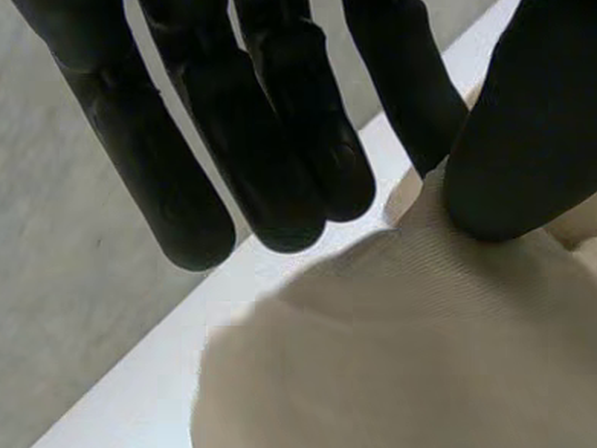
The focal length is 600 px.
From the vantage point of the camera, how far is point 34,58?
0.560m

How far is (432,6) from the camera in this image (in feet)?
2.349

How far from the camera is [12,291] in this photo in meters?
0.568

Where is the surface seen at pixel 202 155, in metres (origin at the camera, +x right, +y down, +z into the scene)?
(-0.096, -0.069, 0.627)

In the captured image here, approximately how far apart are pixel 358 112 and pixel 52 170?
324 millimetres

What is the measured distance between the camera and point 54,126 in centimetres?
57.0

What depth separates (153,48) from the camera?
0.595m

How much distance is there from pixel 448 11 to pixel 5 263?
0.557m

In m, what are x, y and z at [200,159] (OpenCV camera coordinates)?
(-0.098, -0.065, 0.628)

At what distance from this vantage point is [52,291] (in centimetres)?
58.1

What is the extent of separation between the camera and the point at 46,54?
1.850 ft

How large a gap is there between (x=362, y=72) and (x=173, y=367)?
15.28 inches

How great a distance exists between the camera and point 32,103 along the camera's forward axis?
1.845 ft

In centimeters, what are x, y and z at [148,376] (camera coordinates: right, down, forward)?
(-12.7, 13.1, 51.7)

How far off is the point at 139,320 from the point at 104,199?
0.407 feet

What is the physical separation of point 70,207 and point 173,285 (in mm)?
122

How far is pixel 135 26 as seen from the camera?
0.590m
